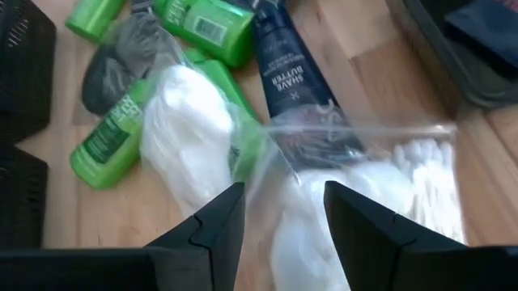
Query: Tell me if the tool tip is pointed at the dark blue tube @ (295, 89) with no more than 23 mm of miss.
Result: No.
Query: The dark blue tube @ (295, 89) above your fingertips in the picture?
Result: Yes.
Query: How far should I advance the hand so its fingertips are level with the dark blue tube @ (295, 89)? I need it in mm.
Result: 55 mm.
